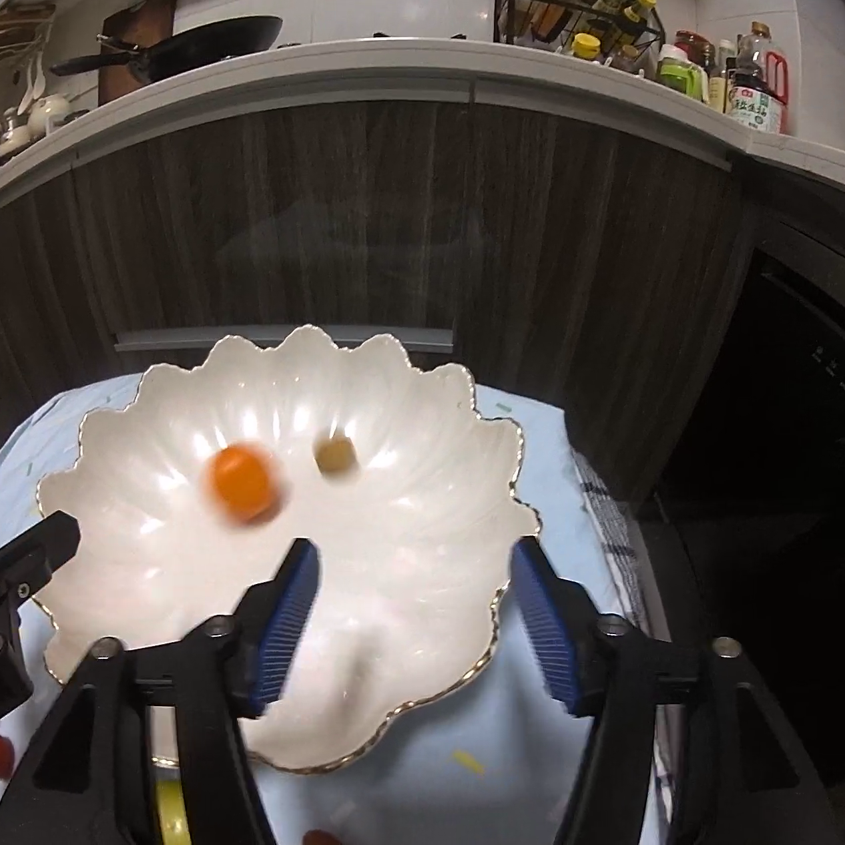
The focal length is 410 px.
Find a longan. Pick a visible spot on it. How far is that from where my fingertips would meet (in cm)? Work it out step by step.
Where the fingertips would meet: pixel (417, 551), depth ≈ 12.9 cm
Longan: pixel (335, 455), depth ≈ 27.6 cm
Ahead = object depth - fingertip depth = 27.6 - 12.9 = 14.7 cm
Right of the fingertips ≈ -5.4 cm
Down from the fingertips ≈ -2.4 cm
Total distance = sqrt(ahead^2 + right^2 + down^2) = sqrt(14.7^2 + (-5.4)^2 + (-2.4)^2) = 15.8 cm
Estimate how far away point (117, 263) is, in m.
0.480
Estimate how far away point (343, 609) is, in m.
0.206
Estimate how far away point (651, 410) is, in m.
0.611
